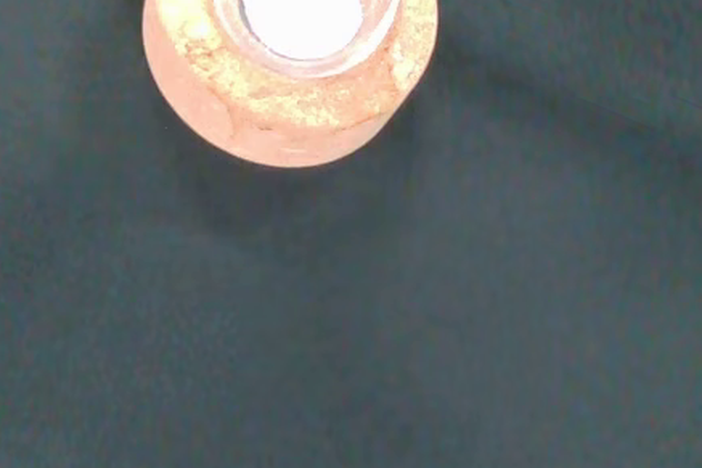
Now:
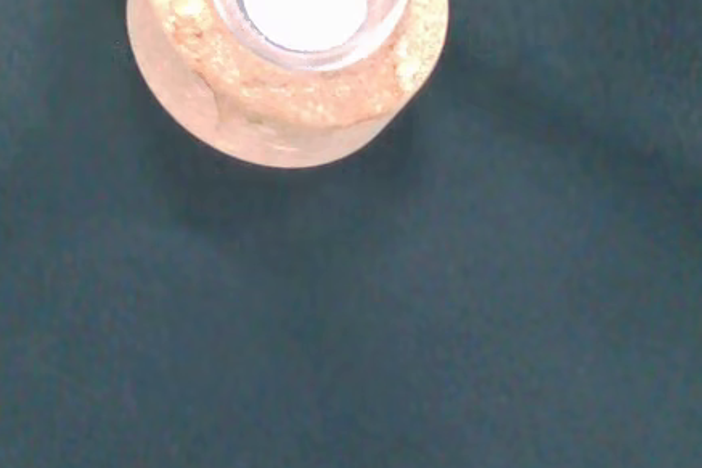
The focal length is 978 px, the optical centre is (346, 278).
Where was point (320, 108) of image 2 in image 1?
[323, 112]
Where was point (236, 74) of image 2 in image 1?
[245, 87]
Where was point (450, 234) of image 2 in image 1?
[454, 217]
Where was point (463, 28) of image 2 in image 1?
[455, 21]
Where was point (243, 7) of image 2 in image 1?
[247, 23]
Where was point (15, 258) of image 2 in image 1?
[58, 267]
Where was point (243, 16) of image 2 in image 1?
[248, 32]
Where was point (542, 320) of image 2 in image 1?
[545, 292]
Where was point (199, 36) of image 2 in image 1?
[209, 55]
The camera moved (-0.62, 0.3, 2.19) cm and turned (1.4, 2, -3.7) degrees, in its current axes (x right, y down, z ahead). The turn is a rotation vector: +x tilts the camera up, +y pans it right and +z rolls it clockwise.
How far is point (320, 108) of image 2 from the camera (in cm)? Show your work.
In image 1: (323, 112)
Lens distortion: small
Without the rotation = (323, 112) rotated by (-1.4, -2, 3.7) degrees = (299, 134)
Disparity in y = 134 − 108 = 26 px
Pixels from centre = 134 − 278 = -144 px
Depth = (focal length × move down − pixels from centre × move ahead) / disparity = (978 × 0.3 − (-144) × 2.19) / 26 = (293.4 − (-315.36)) / 26 = 608.76 / 26 = 23.4 cm
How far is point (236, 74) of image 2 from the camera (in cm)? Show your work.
In image 1: (245, 87)
Lens distortion: small
Without the rotation = (245, 87) rotated by (-1.4, -2, 3.7) degrees = (223, 104)
Disparity in y = 104 − 74 = 30 px
Pixels from centre = 104 − 278 = -174 px
Depth = (focal length × move down − pixels from centre × move ahead) / disparity = (978 × 0.3 − (-174) × 2.19) / 30 = (293.4 − (-381.06)) / 30 = 674.46 / 30 = 22.5 cm
